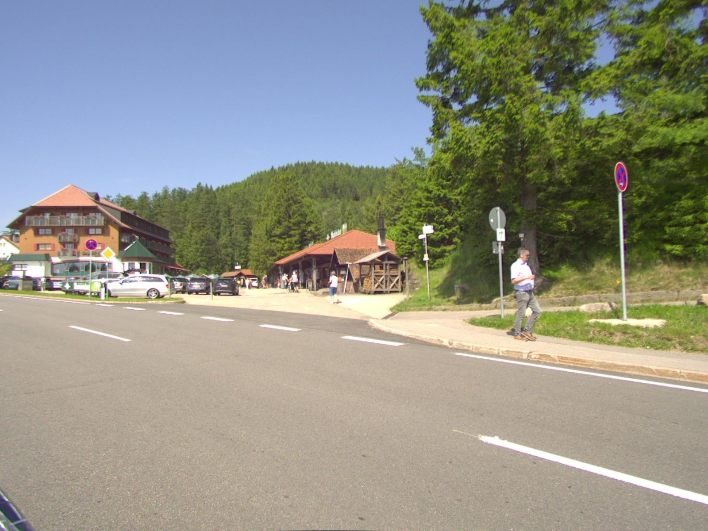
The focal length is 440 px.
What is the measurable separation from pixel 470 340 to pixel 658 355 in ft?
9.56

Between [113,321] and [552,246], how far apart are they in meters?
14.7

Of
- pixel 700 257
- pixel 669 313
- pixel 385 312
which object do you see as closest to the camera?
pixel 669 313

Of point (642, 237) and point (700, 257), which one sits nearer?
point (700, 257)

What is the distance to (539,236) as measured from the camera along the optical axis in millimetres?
16292

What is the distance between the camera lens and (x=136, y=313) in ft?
50.3

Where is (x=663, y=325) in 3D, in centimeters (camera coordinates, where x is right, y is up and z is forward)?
(573, -108, 850)

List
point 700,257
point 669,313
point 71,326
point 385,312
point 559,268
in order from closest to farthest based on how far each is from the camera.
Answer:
point 669,313
point 71,326
point 700,257
point 559,268
point 385,312

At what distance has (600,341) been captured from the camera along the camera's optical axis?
8839 mm

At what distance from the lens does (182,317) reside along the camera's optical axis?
13689 millimetres

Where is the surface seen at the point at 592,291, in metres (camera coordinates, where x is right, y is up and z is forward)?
(7.45, -0.80, 14.24)

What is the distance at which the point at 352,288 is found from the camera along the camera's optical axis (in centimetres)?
3532

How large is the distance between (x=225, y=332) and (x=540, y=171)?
32.9 feet

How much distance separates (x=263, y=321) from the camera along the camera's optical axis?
498 inches

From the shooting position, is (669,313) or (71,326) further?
(71,326)

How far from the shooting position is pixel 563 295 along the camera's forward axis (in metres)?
14.6

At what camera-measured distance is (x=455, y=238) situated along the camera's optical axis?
89.1 feet

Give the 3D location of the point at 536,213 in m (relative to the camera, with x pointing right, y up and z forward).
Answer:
(6.16, 1.71, 15.21)

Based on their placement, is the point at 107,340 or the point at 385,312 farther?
the point at 385,312

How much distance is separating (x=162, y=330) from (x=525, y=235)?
1235 centimetres

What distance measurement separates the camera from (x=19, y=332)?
35.5 feet

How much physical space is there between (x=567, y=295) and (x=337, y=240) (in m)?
28.7

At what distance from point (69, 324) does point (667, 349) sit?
1433cm
